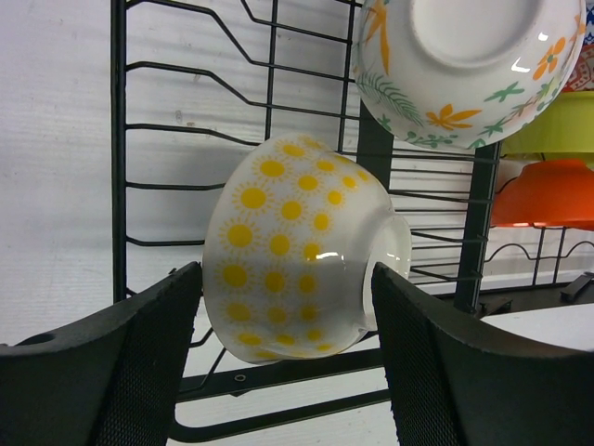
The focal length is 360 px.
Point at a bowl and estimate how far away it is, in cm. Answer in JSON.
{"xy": [303, 222], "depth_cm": 14.3}
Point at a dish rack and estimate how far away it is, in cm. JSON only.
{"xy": [401, 162], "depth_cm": 33.4}
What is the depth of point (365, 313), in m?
0.152
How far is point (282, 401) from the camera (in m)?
0.334
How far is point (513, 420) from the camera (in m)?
0.054
